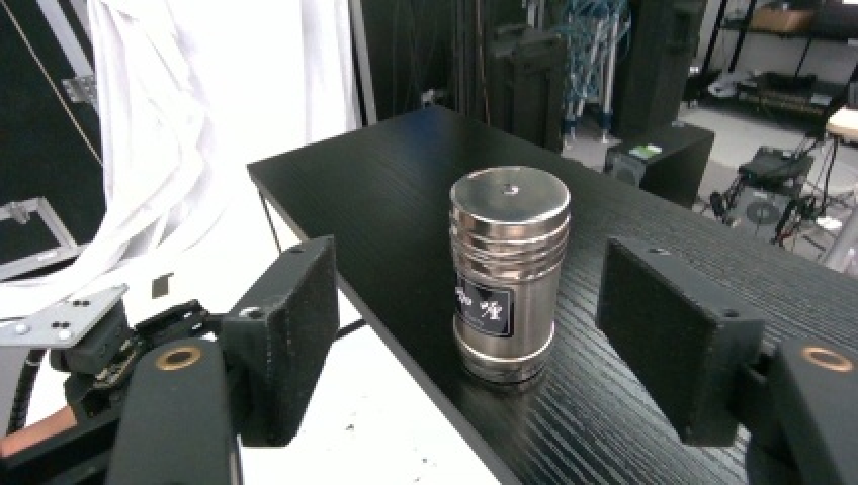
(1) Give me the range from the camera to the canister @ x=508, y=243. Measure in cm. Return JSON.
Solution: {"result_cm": 13.9}
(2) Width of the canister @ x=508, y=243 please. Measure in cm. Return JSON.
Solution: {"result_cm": 3.5}
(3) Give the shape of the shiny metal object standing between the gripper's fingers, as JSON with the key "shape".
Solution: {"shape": "cylinder"}
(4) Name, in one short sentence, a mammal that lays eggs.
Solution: The platypus is a mammal that lays eggs.
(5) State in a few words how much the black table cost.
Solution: Can't tell from the photo.
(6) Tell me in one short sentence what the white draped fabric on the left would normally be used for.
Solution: Fabric hung like that is normally used as a curtain or backdrop to cover or screen off an area.
